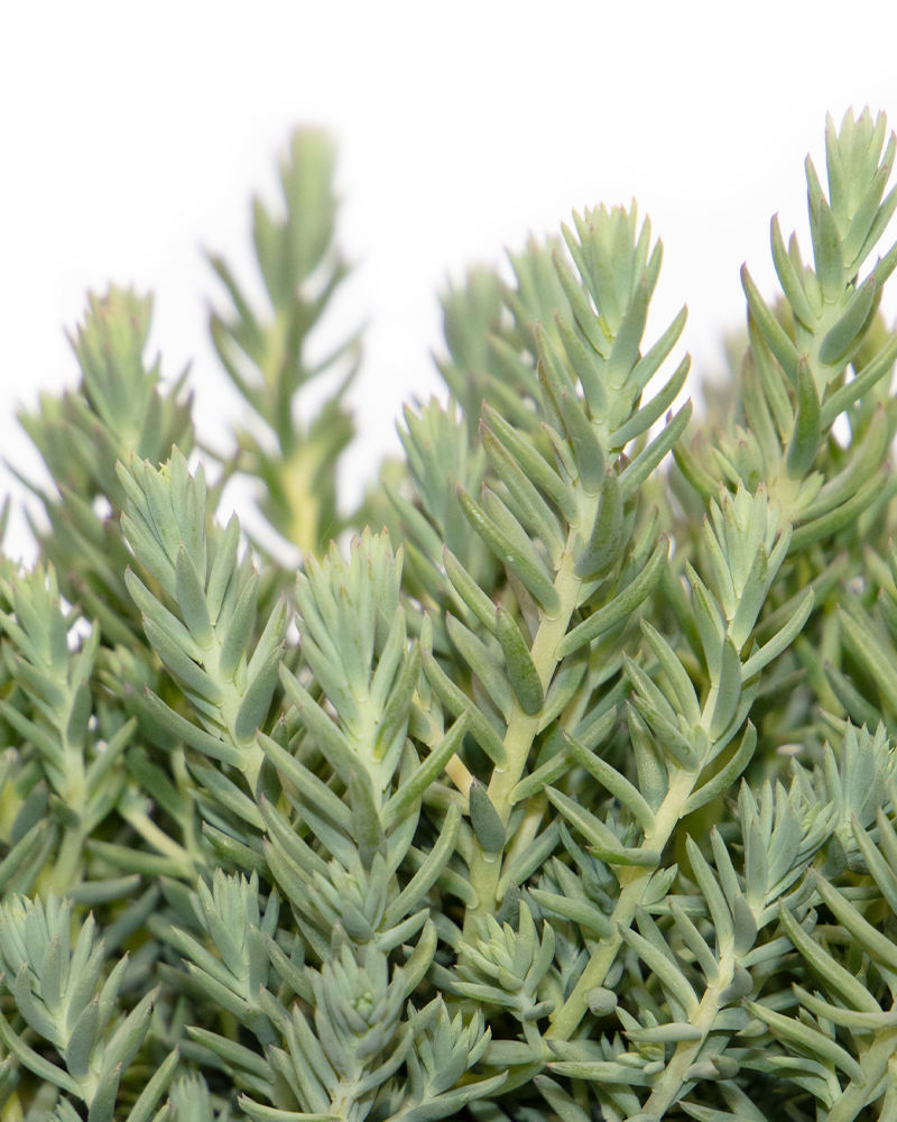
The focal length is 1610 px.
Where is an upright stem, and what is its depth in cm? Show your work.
Pixel: (525, 725)
Opposite edges: (468, 930), (589, 496)
Span in the image = √((589 - 468)² + (930 - 496)²) = 451 px
True span ≈ 5.5 cm
Depth = focal length · true span / span in the image = 1610 · 5.5 / 451 = 19.6 cm
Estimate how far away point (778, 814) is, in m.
0.19
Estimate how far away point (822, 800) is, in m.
0.20
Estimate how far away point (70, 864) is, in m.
0.22
